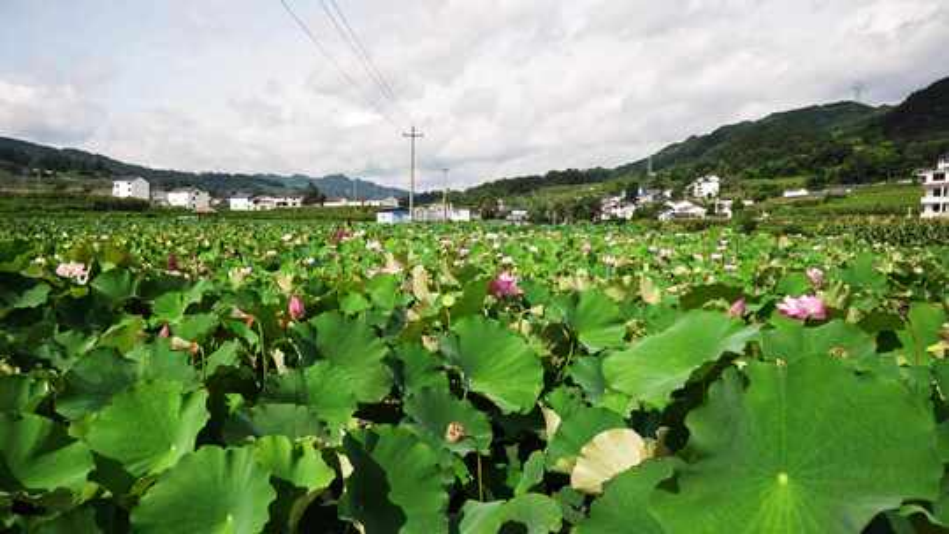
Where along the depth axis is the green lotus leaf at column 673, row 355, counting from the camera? 286.0 cm
